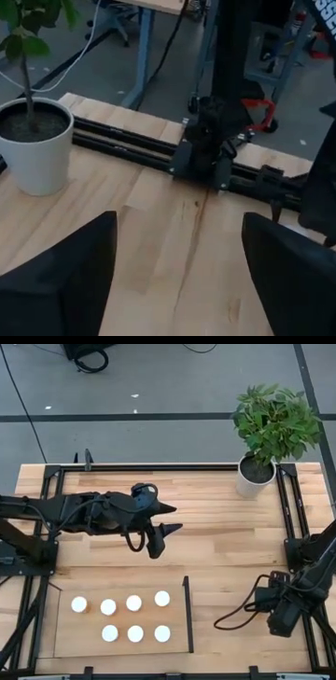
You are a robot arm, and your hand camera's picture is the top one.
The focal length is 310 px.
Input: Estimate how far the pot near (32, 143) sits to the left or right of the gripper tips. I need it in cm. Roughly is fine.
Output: 20 centimeters left or so.
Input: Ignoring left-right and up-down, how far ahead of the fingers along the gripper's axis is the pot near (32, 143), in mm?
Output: Close to 354 millimeters.
